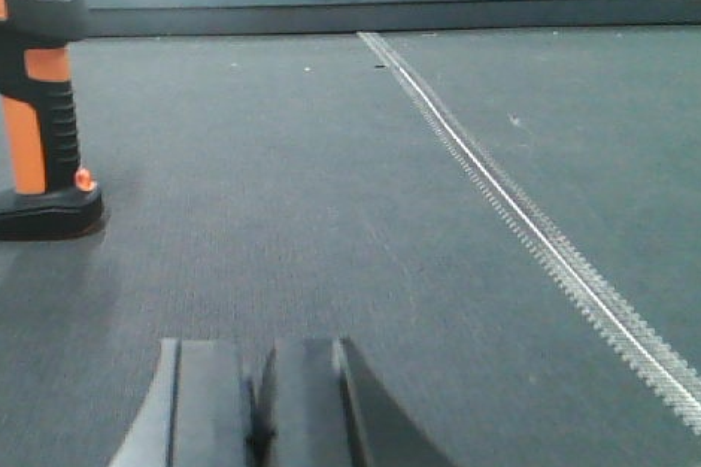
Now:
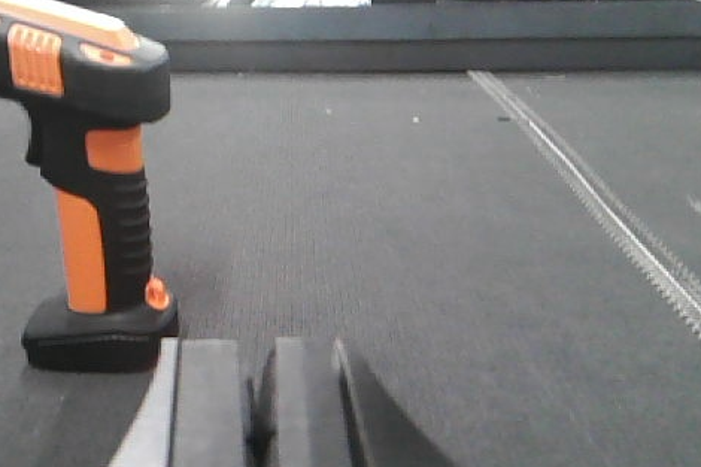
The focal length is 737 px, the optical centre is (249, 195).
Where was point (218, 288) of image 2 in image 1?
[135, 188]
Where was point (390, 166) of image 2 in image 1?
[281, 103]
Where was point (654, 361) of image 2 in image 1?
[453, 216]
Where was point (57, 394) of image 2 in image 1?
[10, 253]
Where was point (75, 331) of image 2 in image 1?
[21, 208]
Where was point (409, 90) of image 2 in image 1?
[305, 47]
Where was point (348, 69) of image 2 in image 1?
[254, 32]
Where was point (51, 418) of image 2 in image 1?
[6, 266]
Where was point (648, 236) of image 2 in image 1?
[473, 143]
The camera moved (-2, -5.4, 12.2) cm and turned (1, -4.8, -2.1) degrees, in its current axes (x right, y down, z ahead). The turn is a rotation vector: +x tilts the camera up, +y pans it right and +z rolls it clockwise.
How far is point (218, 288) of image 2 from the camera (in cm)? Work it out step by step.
Same point in image 1: (135, 188)
Lens distortion: small
With the camera's turn undone = (135, 188) rotated by (-1, 4.8, 2.1) degrees = (198, 198)
Shift in y = 198 - 288 = -90 px
Pixels from centre = 198 - 195 = 3 px
Depth = (focal length * move down - pixels from centre * move ahead) / shift = (737 * (-5.4) - 3 * 12.2) / (-90) = (-3979.8 - 36.6) / (-90) = -4016.4 / (-90) = 44.6 cm
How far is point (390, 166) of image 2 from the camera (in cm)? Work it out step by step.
Same point in image 1: (281, 103)
Lens distortion: small
With the camera's turn undone = (281, 103) rotated by (-1, 4.8, 2.1) degrees = (346, 118)
Shift in y = 118 - 166 = -48 px
Pixels from centre = 118 - 195 = -77 px
Depth = (focal length * move down - pixels from centre * move ahead) / shift = (737 * (-5.4) - (-77) * 12.2) / (-48) = (-3979.8 - (-939.4)) / (-48) = -3040.4 / (-48) = 63.3 cm
